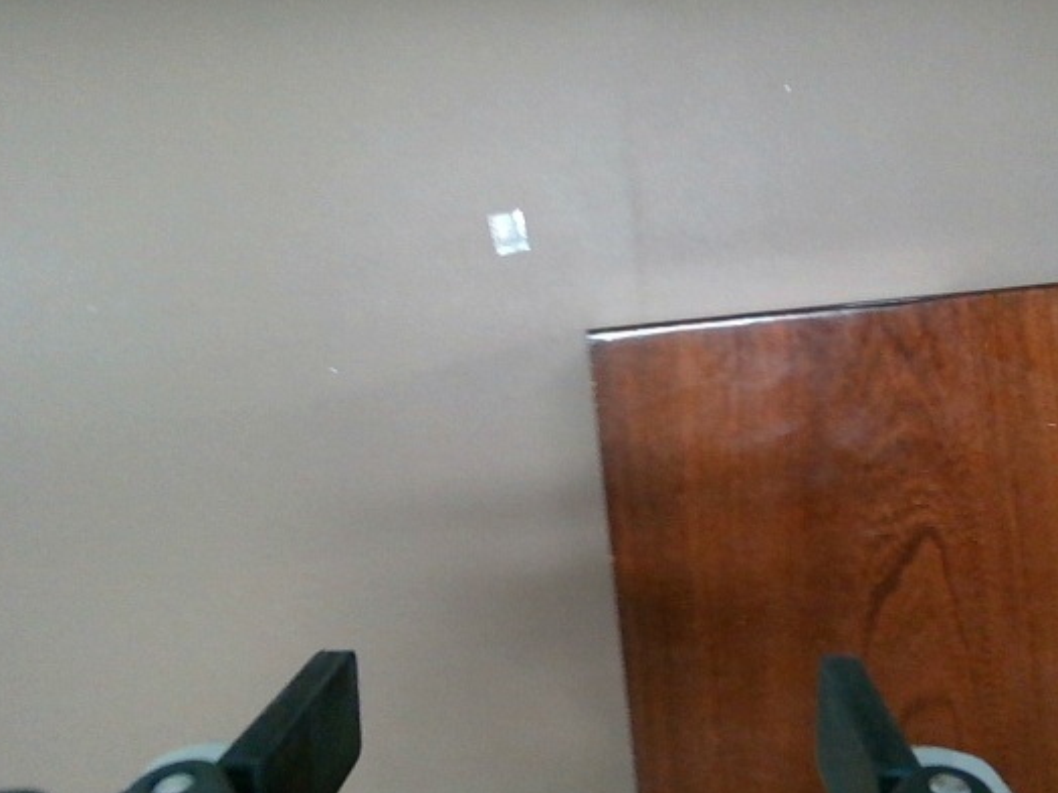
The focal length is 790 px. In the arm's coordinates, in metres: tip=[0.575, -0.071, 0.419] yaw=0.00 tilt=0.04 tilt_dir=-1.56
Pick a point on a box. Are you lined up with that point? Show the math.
Box: at (865, 547)
Where the gripper would land: (607, 461)
Error right in the picture ~ 0.126 m
Error up in the picture ~ -0.046 m
Picture right, in the arm's axes = (cos(yaw), sin(yaw)) = (cos(0.00), sin(0.00)) = (1.000, 0.000)
Picture up, in the arm's axes = (-sin(yaw), cos(yaw)) = (0.000, 1.000)
Move = error right * picture right + error up * picture up = 0.126 * (1.000, 0.000) + (-0.046) * (0.000, 1.000) = (0.126, -0.046) m
Goal = tip + move = (0.575, -0.071) + (0.126, -0.046) = (0.701, -0.117) m
Distance to move = sqrt(0.126**2 + (-0.046)**2) = 0.134 m
Lined up (within 0.02 m)? 0.134 >= 0.02, so no
